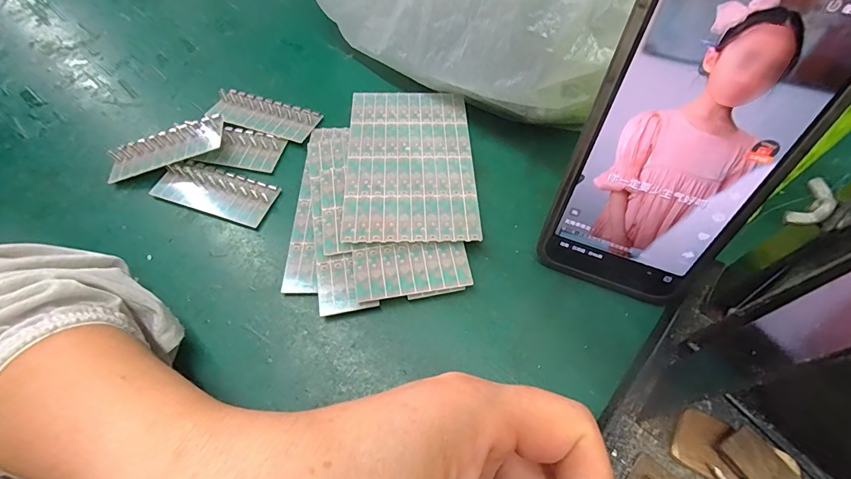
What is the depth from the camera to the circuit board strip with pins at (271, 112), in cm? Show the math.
Opposite edges: (217, 101), (313, 129)
Real size parallel to the image plane ≈ 7.3 cm
Apparent size = √((313 − 217)² + (129 − 101)²) = 100 px
Focal length ≈ 400 px
Distance = focal length × real size / apparent size = 400 × 7.3 / 100 = 29.2 cm
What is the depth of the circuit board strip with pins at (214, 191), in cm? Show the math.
Opposite edges: (162, 176), (269, 209)
Real size parallel to the image plane ≈ 7.3 cm
Apparent size = √((269 − 162)² + (209 − 176)²) = 112 px
Distance = focal length × real size / apparent size = 400 × 7.3 / 112 = 26.1 cm
